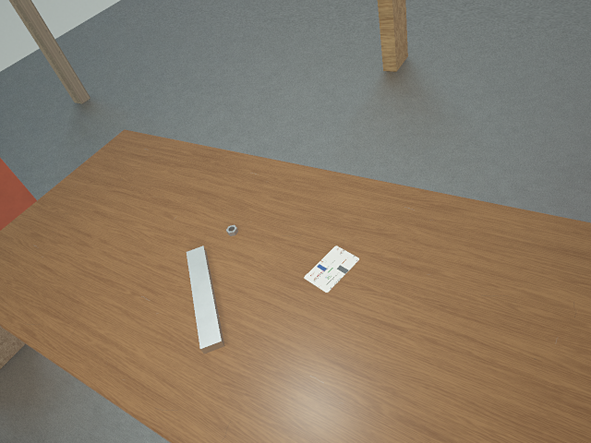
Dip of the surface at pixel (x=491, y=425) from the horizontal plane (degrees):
0
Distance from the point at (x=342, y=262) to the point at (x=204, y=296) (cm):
24
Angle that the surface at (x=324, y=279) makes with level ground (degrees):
0
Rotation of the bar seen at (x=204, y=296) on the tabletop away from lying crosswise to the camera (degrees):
74
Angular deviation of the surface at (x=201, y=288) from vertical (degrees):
90
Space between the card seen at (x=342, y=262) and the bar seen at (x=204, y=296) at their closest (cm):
15
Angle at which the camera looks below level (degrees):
44
